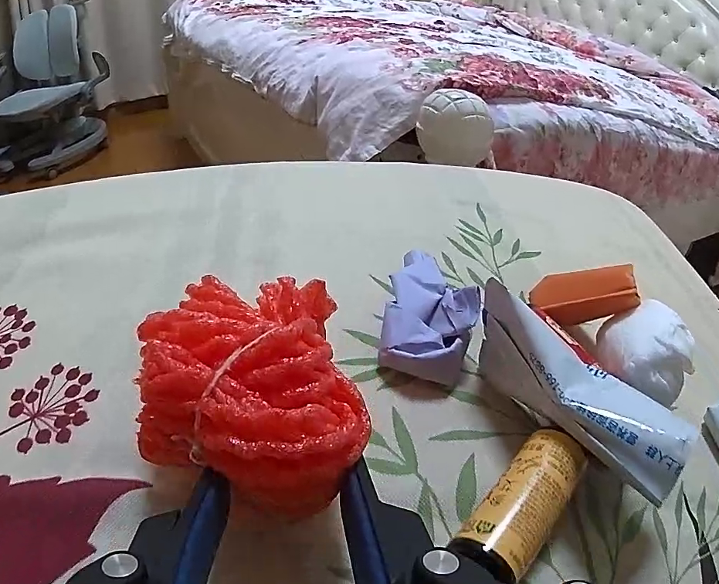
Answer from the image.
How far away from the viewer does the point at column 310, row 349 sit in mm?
about 116 mm

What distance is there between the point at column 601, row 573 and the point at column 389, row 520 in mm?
about 93 mm

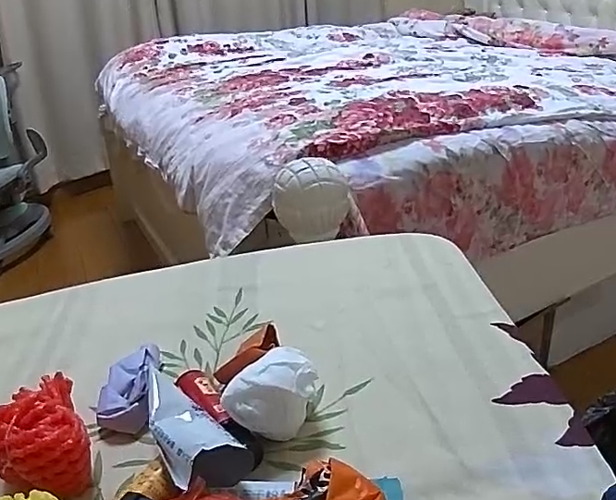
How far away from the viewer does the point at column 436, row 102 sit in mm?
about 894 mm

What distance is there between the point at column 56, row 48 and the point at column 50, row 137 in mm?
about 452 mm

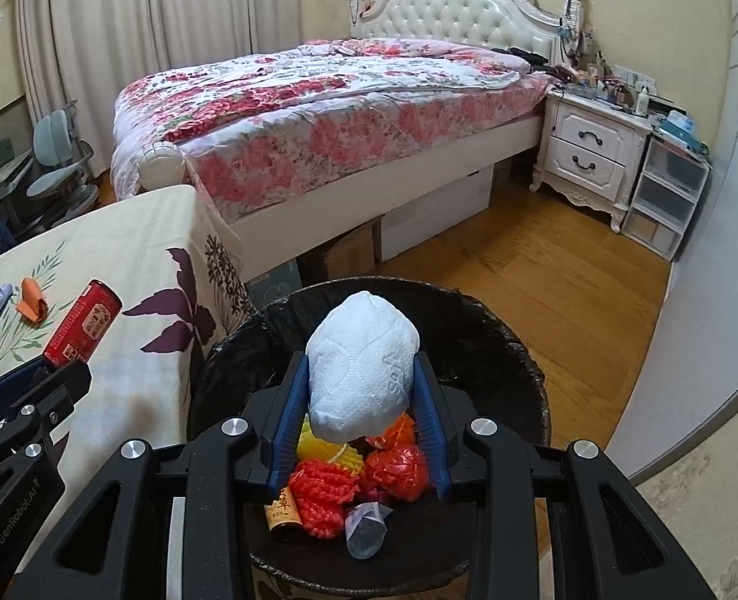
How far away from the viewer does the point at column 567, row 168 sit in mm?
about 1367 mm

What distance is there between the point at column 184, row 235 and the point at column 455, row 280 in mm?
about 987 mm

